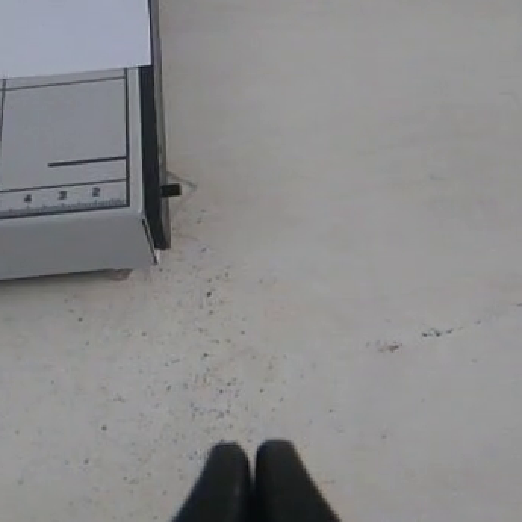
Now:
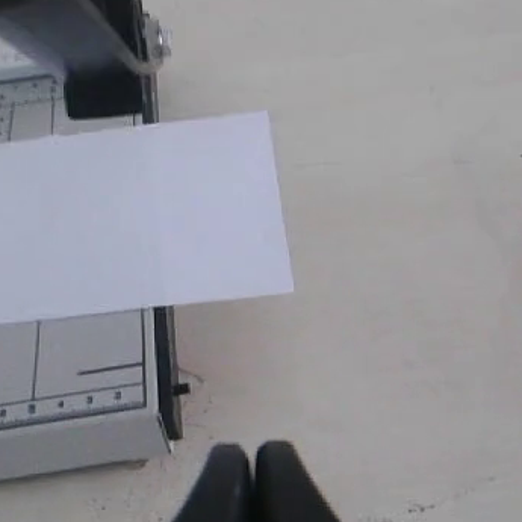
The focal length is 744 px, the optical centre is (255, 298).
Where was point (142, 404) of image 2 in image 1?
[125, 203]
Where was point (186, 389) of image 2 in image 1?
[177, 191]
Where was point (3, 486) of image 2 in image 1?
out of view
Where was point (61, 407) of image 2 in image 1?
[28, 202]
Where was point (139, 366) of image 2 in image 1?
[122, 160]
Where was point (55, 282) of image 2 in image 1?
[21, 56]
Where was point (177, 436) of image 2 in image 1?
[165, 245]
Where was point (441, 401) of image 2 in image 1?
[467, 220]
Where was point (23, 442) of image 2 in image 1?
out of view
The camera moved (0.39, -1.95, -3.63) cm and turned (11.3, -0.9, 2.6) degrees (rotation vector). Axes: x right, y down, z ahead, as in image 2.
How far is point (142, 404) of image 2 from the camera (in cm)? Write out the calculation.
In image 1: (125, 203)
Lens distortion: small
With the camera's turn undone = (125, 203) rotated by (-11.3, 0.9, -2.6) degrees = (137, 356)
Parallax in y = 356 - 404 = -48 px
Pixels from centre = 356 - 298 = 58 px
Depth = (focal length · move down - pixels from centre · move ahead) / parallax = (744 · (-1.95) - 58 · (-3.63)) / (-48) = (-1450.8 - (-210.54)) / (-48) = -1240.26 / (-48) = 25.8 cm
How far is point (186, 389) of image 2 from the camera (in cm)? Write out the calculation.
In image 1: (177, 191)
Lens distortion: small
With the camera's turn undone = (177, 191) rotated by (-11.3, 0.9, -2.6) degrees = (188, 342)
Parallax in y = 342 - 389 = -47 px
Pixels from centre = 342 - 298 = 44 px
Depth = (focal length · move down - pixels from centre · move ahead) / parallax = (744 · (-1.95) - 44 · (-3.63)) / (-47) = (-1450.8 - (-159.72)) / (-47) = -1291.08 / (-47) = 27.5 cm
